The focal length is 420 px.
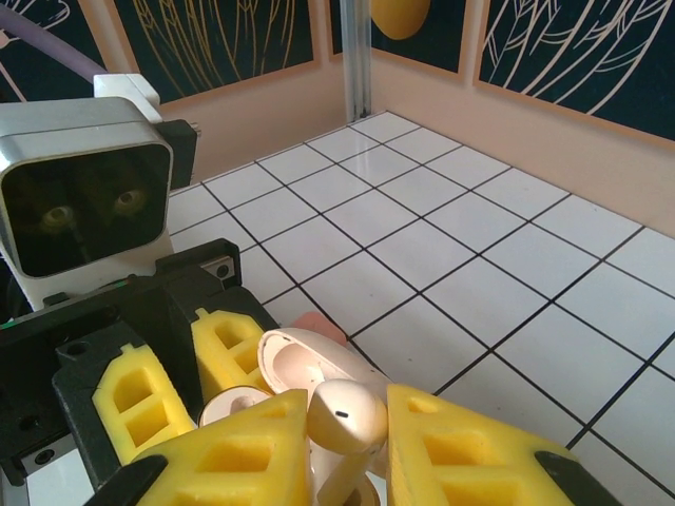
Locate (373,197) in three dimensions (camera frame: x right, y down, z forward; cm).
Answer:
(5.4, -8.8, 61.6)

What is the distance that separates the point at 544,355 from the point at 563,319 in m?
0.055

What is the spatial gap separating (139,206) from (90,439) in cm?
6.3

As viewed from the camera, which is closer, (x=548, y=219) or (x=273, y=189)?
(x=548, y=219)

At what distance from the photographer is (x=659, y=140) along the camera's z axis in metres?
0.475

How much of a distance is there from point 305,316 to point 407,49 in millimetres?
541

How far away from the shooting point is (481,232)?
0.541 metres

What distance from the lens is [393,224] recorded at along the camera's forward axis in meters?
0.567

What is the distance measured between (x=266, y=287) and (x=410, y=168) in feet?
1.062

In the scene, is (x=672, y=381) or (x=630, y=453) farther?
(x=672, y=381)

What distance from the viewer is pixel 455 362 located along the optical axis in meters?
0.401

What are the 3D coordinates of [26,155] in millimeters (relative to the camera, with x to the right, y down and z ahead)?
(-68, -22, 91)

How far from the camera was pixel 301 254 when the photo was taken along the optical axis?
534 millimetres

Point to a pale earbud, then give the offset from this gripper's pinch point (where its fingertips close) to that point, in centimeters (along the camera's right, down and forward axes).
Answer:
(345, 412), offset (0.0, -0.2, -0.7)

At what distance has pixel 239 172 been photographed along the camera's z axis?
70.0 cm

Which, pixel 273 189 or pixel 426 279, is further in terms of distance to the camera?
pixel 273 189

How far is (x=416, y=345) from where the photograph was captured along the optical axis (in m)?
0.419

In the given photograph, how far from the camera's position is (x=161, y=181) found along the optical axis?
0.121m
